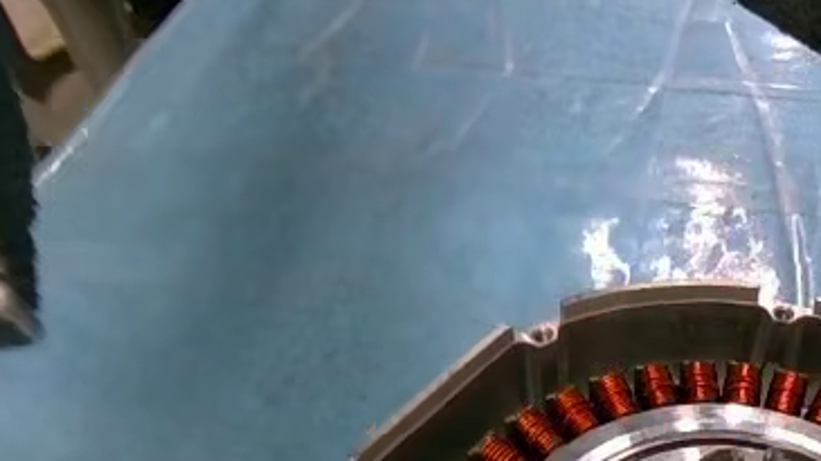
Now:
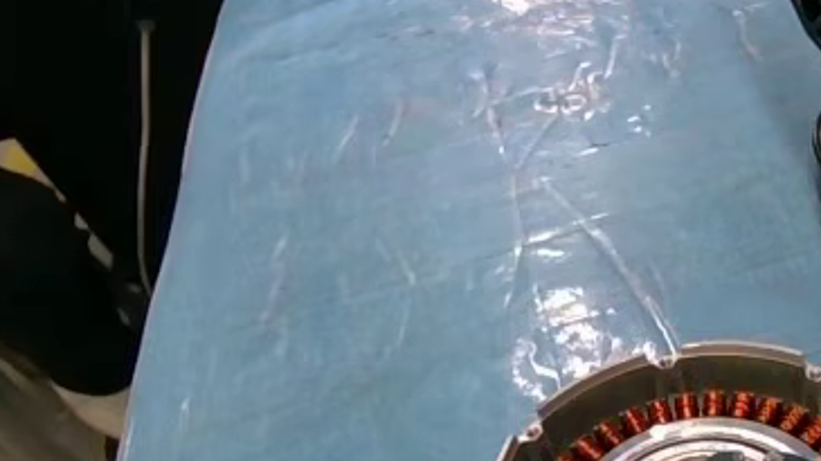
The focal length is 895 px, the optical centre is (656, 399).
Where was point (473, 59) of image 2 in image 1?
out of view
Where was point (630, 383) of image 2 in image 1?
[719, 321]
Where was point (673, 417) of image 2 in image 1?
[761, 400]
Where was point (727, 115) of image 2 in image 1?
out of view
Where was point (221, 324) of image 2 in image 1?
[260, 38]
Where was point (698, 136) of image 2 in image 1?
out of view
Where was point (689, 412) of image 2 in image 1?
[787, 403]
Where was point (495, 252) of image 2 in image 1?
[627, 80]
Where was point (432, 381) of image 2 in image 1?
[468, 207]
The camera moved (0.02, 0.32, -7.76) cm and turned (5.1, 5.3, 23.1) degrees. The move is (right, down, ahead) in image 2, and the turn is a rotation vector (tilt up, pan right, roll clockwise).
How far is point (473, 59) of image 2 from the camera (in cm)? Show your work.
In image 1: out of view, so can't triangulate
Depth ≈ 39.0 cm
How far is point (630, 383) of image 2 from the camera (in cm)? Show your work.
In image 1: (719, 321)
Lens distortion: small
Without the rotation = (719, 321) rotated by (-5.1, -5.3, -23.1) degrees = (619, 397)
Parallax in y = 397 - 383 = 14 px
Pixels from centre = 397 - 399 = -2 px
Depth = (focal length * move down - pixels from centre * move ahead) / parallax = (895 * 0.32 - (-2) * (-7.76)) / 14 = (286.4 - 15.52) / 14 = 270.88 / 14 = 19.3 cm
